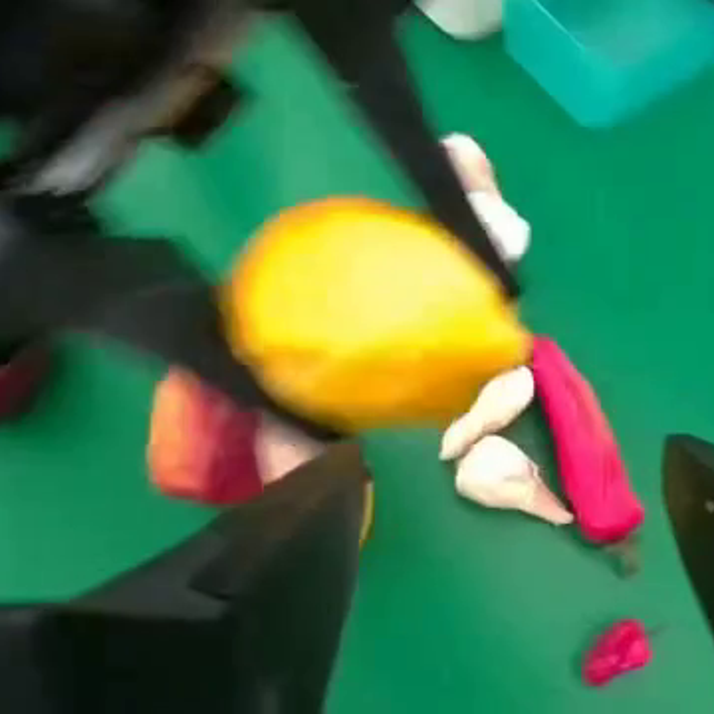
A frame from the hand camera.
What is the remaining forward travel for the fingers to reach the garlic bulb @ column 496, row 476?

19.9 cm.

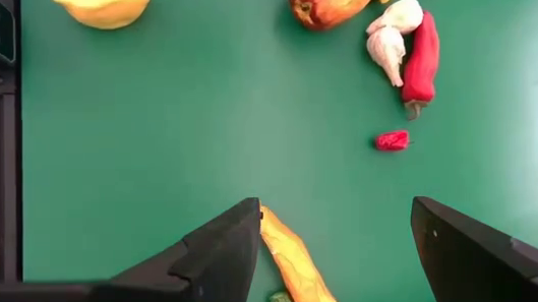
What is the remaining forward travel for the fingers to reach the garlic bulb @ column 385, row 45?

28.4 cm.

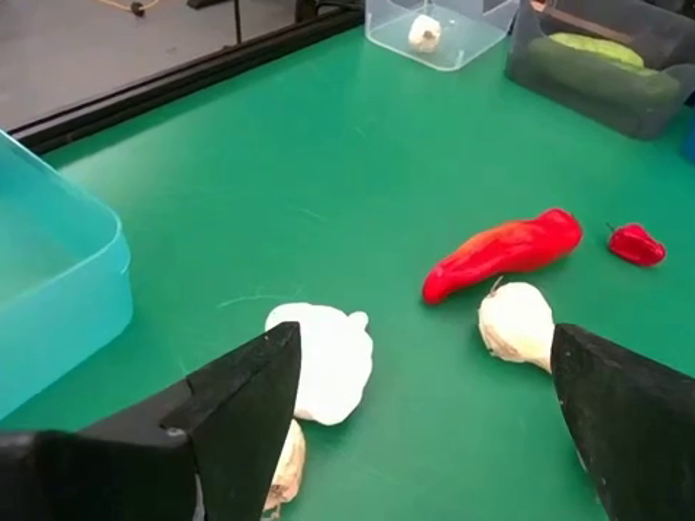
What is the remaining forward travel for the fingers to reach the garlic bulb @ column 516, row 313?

14.1 cm.

